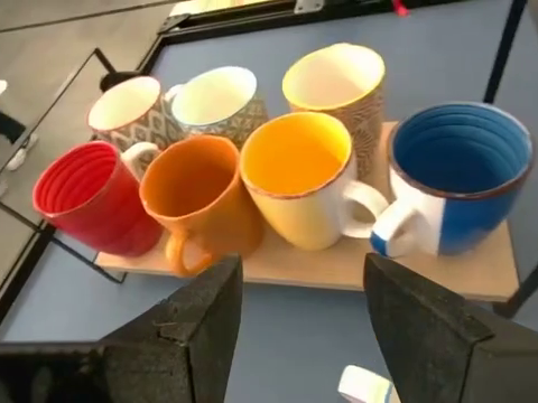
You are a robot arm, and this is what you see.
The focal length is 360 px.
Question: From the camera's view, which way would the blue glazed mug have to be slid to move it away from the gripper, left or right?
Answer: Right

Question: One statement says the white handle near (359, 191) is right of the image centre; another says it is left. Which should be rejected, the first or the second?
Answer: The second

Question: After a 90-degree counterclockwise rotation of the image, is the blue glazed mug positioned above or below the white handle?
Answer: Above

